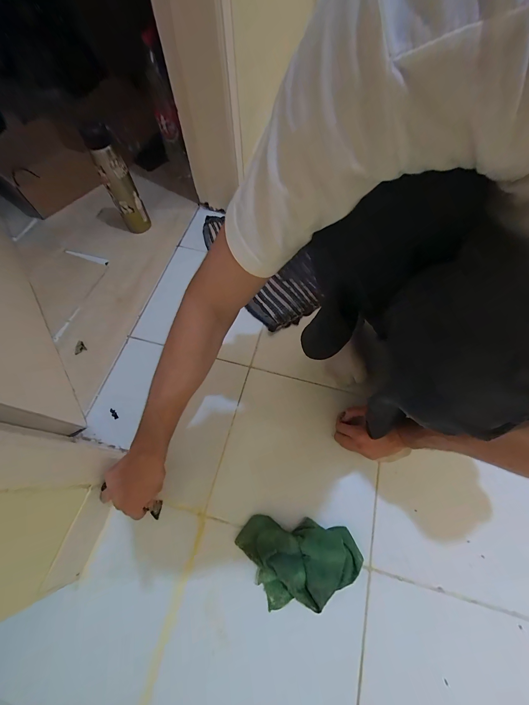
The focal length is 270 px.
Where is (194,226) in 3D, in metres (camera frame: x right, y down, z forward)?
(-0.200, -0.358, 0.772)

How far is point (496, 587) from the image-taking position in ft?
1.450

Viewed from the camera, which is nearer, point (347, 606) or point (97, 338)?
point (347, 606)

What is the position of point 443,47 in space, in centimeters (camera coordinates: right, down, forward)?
(7.8, -13.4, 12.0)

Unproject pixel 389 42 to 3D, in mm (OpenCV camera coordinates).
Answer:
(57, -142, 125)

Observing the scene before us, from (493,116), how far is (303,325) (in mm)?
528

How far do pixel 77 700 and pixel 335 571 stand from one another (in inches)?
16.76

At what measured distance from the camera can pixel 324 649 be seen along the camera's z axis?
443 mm

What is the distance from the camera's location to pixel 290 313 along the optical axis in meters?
0.663

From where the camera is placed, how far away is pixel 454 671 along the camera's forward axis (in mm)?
445

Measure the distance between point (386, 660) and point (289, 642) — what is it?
16.6 centimetres

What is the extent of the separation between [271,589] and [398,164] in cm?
57.0

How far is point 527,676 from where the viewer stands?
42.2 centimetres

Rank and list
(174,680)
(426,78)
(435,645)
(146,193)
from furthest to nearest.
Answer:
(146,193), (435,645), (174,680), (426,78)

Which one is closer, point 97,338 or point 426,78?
point 426,78

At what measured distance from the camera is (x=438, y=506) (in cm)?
49.7

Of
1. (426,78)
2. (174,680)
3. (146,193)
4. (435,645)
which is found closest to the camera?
(426,78)

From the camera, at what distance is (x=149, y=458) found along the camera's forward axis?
37.7 centimetres

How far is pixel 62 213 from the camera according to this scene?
31.50 inches

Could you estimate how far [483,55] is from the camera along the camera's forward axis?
118mm

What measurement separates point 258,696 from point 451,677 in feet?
1.025

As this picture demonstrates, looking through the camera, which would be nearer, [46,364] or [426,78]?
[426,78]

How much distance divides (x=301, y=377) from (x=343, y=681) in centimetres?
49.0
